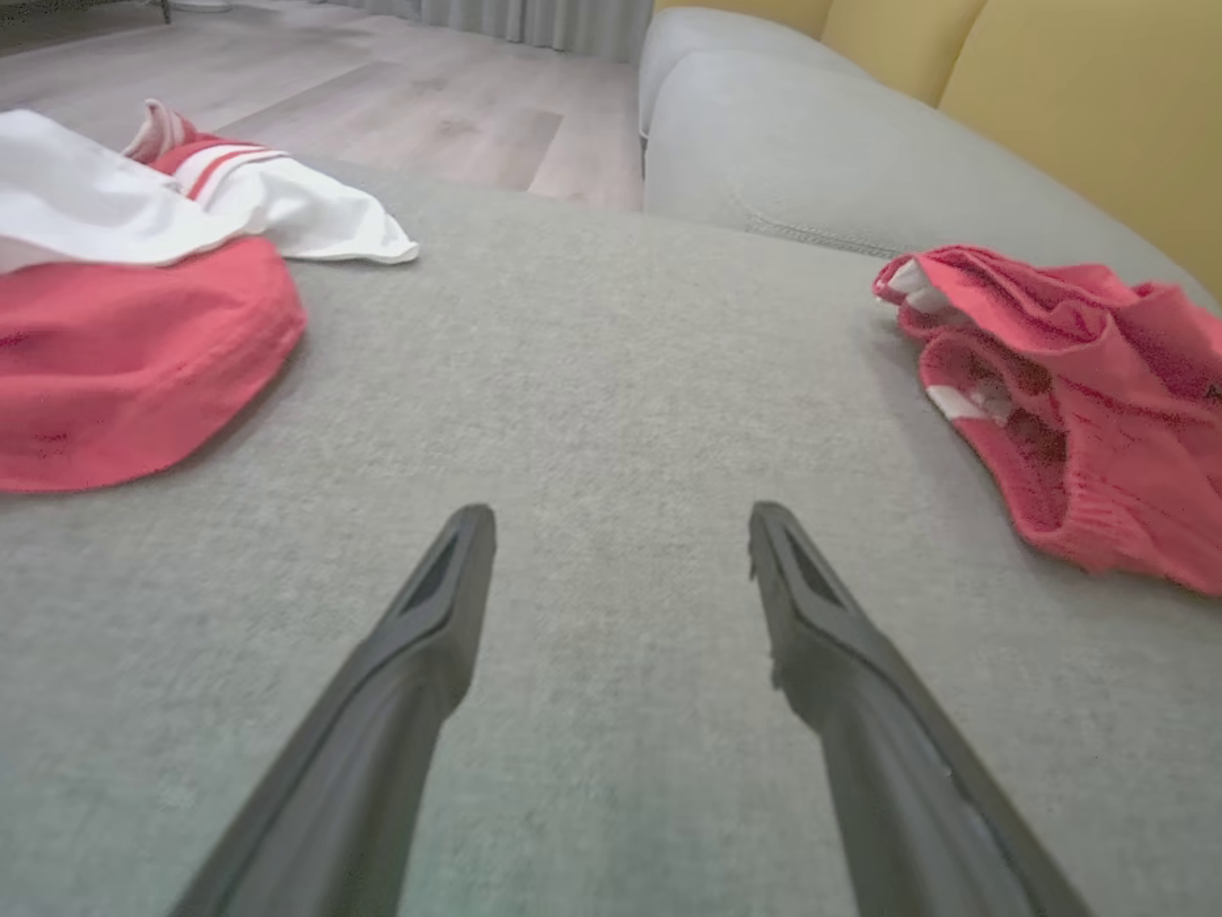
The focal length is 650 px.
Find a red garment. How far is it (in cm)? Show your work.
Pixel: (1180, 446)
Edge pixels: (1138, 571), (1198, 309)
Size in pixels = √((1198 − 1138)² + (571 − 309)²) = 269 px
Actual size ≈ 7.9 cm
Distance = focal length × actual size ÷ size in pixels = 650 × 7.9 ÷ 269 = 19.1 cm
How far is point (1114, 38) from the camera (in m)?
0.912
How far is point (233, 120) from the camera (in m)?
1.511
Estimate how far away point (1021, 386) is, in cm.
21.4
